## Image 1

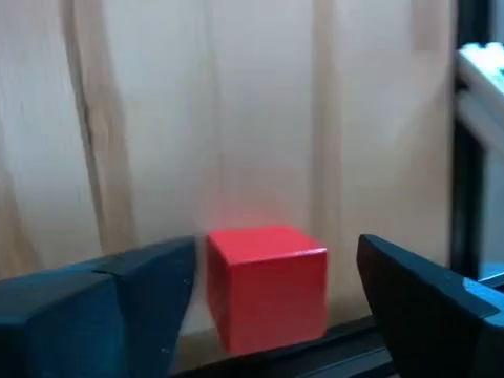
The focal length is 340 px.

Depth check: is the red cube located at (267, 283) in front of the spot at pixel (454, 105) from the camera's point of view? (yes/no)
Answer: Yes.
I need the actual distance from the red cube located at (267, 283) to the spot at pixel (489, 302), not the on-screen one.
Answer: ~4.8 cm.
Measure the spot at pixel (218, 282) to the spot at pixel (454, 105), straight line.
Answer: ~11.7 cm.
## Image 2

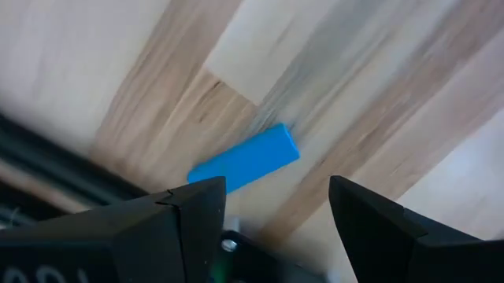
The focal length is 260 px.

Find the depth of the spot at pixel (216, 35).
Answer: ~15.0 cm.
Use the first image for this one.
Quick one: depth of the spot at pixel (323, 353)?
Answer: ~12.6 cm.
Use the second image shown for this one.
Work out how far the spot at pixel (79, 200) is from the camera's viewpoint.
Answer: ~17.5 cm.
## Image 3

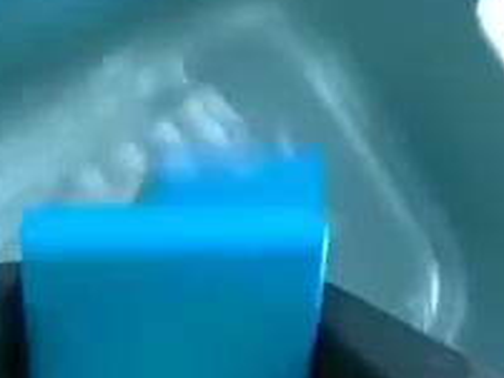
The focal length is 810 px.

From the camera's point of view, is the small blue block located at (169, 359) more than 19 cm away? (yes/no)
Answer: No.
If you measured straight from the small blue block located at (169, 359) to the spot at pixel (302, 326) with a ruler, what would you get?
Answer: ~1.4 cm.
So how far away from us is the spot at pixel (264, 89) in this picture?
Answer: ~16.7 cm.
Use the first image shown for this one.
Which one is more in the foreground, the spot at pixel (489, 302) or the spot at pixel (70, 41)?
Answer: The spot at pixel (489, 302).
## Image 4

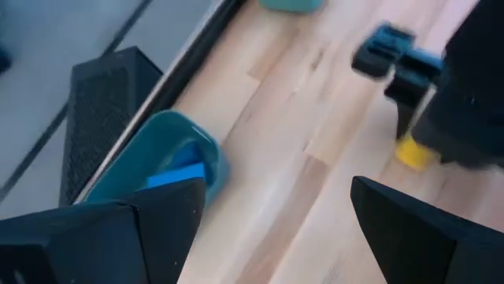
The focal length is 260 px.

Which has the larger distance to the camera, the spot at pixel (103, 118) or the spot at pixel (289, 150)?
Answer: The spot at pixel (103, 118).
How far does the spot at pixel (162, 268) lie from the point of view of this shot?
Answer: ~7.0 cm.
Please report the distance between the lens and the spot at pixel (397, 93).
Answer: ~21.7 cm.
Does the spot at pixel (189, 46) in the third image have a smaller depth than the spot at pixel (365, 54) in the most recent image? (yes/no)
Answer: Yes.
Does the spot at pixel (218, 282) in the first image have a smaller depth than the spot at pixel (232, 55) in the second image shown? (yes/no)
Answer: Yes.
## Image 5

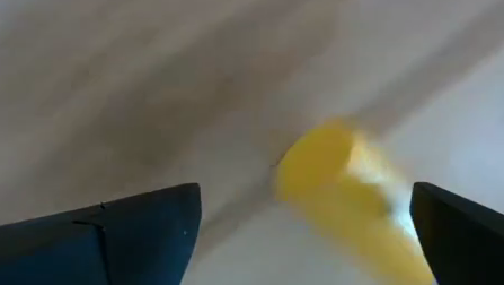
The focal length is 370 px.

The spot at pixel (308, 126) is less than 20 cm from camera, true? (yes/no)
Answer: Yes.
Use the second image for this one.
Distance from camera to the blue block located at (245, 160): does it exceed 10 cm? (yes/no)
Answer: Yes.
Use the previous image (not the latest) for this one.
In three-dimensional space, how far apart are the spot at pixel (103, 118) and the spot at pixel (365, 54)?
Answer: ~74.2 cm.
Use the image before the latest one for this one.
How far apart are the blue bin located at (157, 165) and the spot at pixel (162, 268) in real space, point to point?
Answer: ~26.8 cm.
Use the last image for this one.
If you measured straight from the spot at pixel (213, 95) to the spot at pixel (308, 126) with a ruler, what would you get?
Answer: ~3.4 cm.
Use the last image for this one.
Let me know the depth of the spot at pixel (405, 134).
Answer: ~13.4 cm.
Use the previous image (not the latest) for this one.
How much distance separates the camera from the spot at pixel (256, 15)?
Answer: ~36.6 cm.
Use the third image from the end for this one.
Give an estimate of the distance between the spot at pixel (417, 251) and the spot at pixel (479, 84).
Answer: ~3.5 cm.
